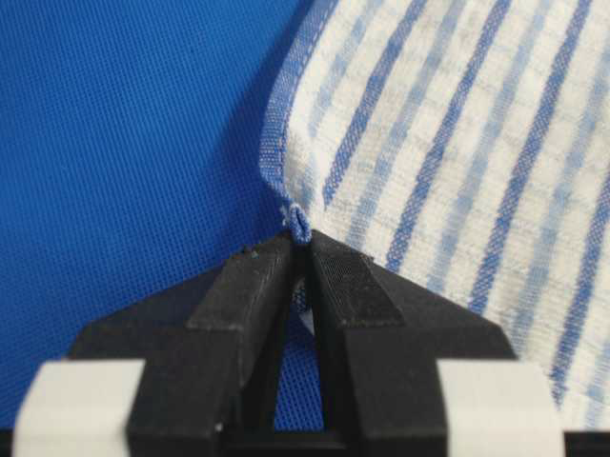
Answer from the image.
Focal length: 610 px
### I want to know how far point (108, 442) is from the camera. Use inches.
2.7 in or so.

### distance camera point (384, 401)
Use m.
Its depth is about 0.077 m.

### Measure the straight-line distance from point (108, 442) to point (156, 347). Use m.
Straight line: 0.020 m.

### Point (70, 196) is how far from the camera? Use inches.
7.1 in, roughly.

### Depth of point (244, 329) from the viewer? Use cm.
The depth is 9.7 cm.

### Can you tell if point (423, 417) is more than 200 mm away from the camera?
no

